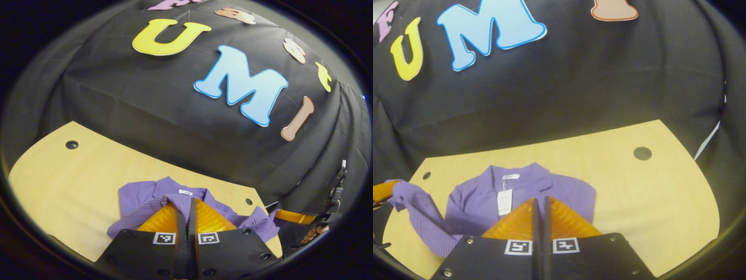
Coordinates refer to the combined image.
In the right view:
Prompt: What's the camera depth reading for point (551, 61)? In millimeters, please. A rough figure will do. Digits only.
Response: 377

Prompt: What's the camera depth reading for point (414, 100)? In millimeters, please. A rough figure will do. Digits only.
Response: 458

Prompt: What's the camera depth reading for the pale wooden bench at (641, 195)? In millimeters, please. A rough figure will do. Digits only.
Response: 296

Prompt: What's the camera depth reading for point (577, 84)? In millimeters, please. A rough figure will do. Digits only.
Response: 421

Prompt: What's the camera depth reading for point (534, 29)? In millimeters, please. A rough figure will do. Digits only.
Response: 311

